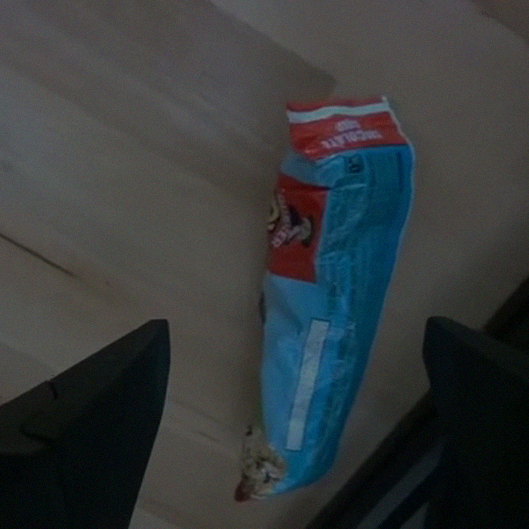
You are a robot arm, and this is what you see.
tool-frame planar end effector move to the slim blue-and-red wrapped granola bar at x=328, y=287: right: 0.7 centimeters, then up: 0.3 centimeters
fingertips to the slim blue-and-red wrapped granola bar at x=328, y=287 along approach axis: 2.3 centimeters
